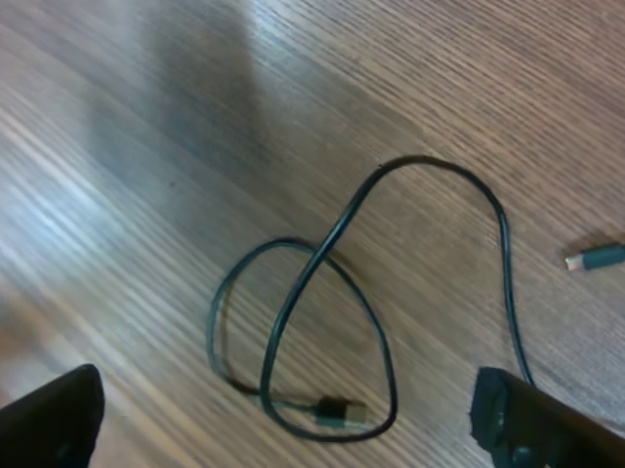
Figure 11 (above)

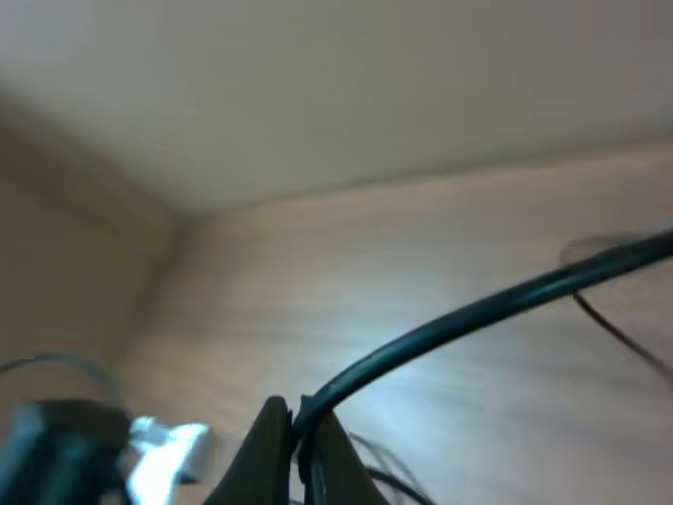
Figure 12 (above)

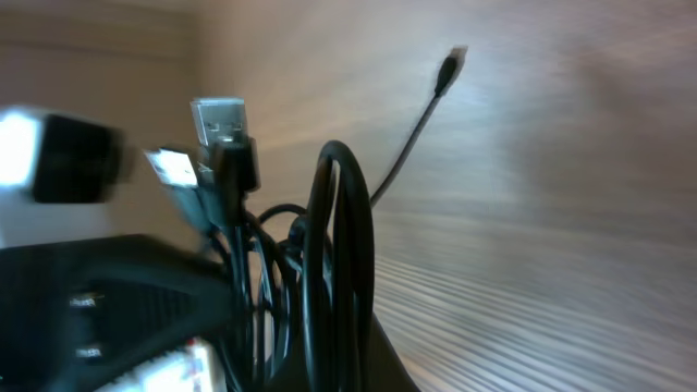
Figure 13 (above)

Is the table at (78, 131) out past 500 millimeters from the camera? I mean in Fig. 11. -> No.
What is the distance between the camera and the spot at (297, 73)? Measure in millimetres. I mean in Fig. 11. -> The camera is 222 millimeters from the spot at (297, 73).
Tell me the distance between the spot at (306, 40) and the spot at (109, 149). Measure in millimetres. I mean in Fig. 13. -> Approximately 284 millimeters.
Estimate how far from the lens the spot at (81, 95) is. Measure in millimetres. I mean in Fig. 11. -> Approximately 253 millimeters.
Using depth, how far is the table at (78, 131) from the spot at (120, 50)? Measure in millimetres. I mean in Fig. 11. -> ~57 millimeters
